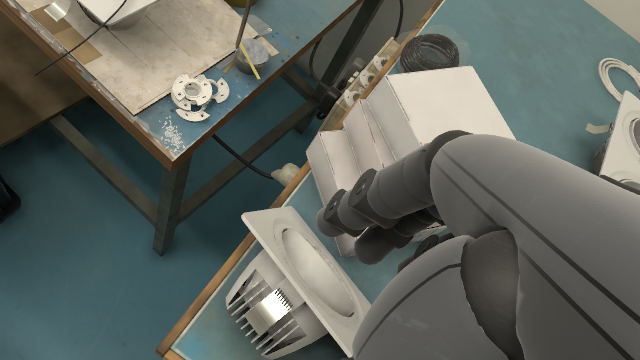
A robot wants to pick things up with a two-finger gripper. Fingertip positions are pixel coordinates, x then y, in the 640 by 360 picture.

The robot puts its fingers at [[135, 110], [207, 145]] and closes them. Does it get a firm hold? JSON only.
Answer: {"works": false, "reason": "misses"}

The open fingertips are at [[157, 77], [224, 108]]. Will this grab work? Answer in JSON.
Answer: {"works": true}

